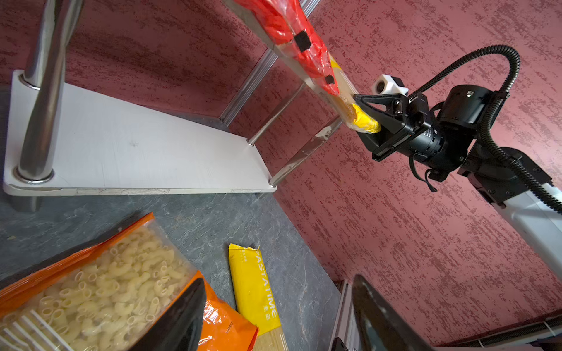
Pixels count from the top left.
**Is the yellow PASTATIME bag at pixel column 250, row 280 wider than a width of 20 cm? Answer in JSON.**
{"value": false}

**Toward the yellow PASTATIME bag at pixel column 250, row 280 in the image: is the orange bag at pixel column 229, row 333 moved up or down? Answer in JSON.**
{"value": "up"}

